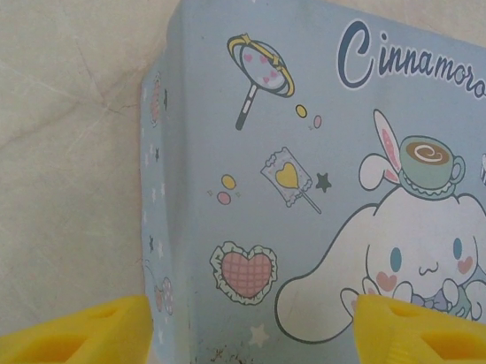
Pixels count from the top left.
Q1. How far off is pixel (309, 105) from the tin located at (326, 172), in m?
A1. It's about 0.021 m.

Q2. how far away is the tin located at (326, 172) from the camera in this shot
Report lengths in m.
A2. About 0.104 m from the camera.

Q3. Report the depth value at pixel (110, 308). Report lengths in m.
A3. 0.082 m.

